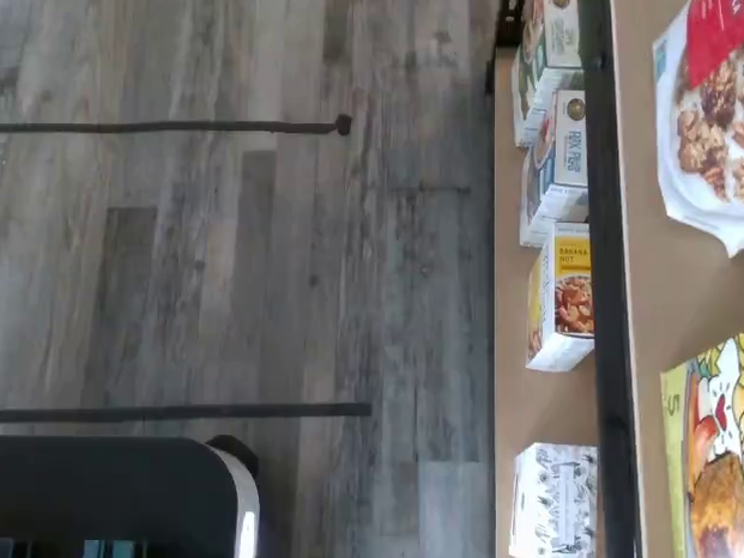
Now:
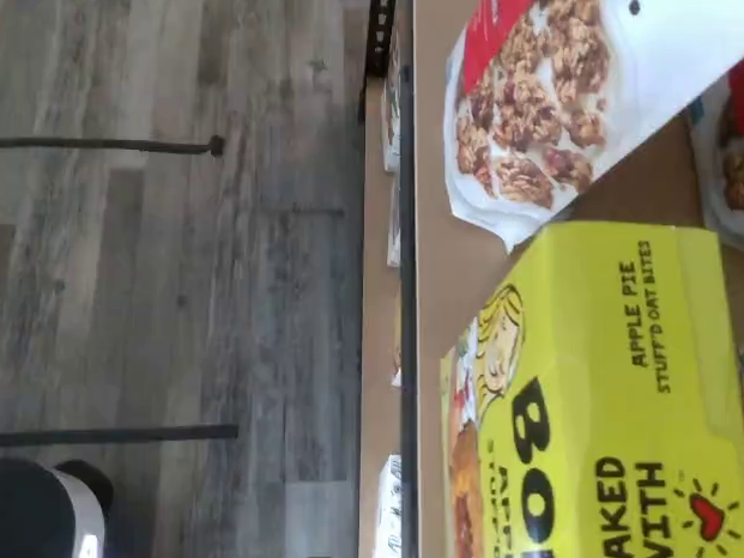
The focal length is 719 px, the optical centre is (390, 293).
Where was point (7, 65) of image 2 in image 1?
[143, 51]
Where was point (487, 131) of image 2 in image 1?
[723, 129]
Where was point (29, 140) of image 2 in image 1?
[166, 125]
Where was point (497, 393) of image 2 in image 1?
out of view
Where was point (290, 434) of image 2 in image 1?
[422, 413]
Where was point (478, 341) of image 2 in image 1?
[741, 369]
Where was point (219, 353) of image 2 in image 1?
[351, 333]
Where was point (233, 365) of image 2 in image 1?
[364, 345]
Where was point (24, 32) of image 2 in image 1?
[157, 18]
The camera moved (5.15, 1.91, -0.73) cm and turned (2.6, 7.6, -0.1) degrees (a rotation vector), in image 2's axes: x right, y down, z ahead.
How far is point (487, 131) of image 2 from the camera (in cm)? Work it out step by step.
In image 1: (723, 129)
Lens distortion: small
With the camera's turn undone = (723, 129) rotated by (-2.6, -7.6, 0.1) degrees = (611, 171)
Parallax in x = 611 − 487 = 124 px
Pixels from centre = 611 − 390 = 221 px
Depth = (focal length × move right − pixels from centre × move ahead) ÷ parallax = (719 × 5.15 − 221 × (-0.73)) ÷ 124 = (3702.85 − (-161.33)) ÷ 124 = 3864.18 ÷ 124 = 31.2 cm
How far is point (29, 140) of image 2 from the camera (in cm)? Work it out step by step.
In image 1: (166, 125)
Lens distortion: small
With the camera's turn undone = (166, 125) rotated by (-2.6, -7.6, 0.1) degrees = (59, 151)
Parallax in x = 59 − 29 = 30 px
Pixels from centre = 59 − 390 = -331 px
Depth = (focal length × move right − pixels from centre × move ahead) ÷ parallax = (719 × 5.15 − (-331) × (-0.73)) ÷ 30 = (3702.85 − 241.63) ÷ 30 = 3461.22 ÷ 30 = 115.4 cm
